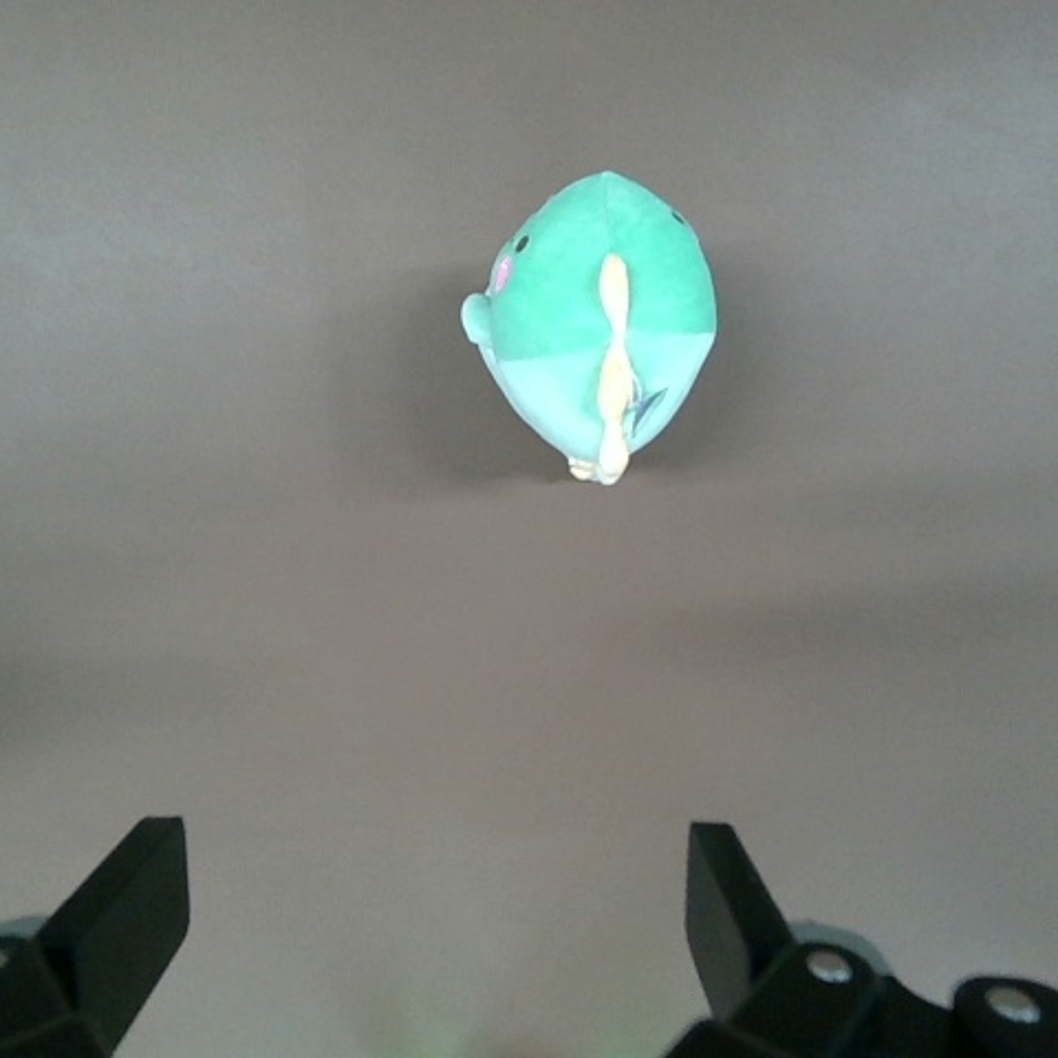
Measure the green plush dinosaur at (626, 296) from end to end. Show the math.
Actual span ≈ 10.9 cm
Endpoints: (516, 407), (690, 232)
Apparent span = sqrt((690 - 516)^2 + (407 - 232)^2) = 247 px
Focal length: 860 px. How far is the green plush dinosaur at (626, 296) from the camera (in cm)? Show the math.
Depth = focal length * actual span / apparent span = 860 * 10.9 / 247 = 38.0 cm
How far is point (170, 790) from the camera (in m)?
0.618
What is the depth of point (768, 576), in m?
0.568
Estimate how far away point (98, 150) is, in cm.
51.5
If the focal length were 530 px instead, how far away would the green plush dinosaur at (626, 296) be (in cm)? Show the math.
Depth = focal length * actual span / apparent span = 530 * 10.9 / 247 = 23.4 cm
